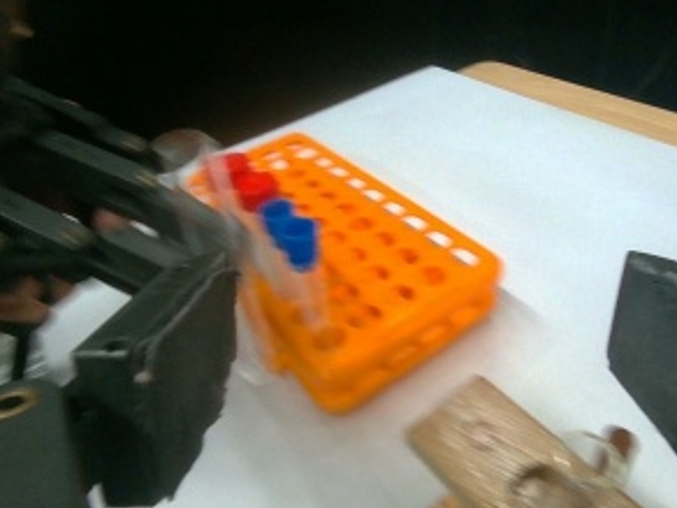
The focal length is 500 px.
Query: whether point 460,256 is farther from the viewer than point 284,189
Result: No
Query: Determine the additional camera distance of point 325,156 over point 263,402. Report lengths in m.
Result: 0.114
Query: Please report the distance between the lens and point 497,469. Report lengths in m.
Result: 0.147
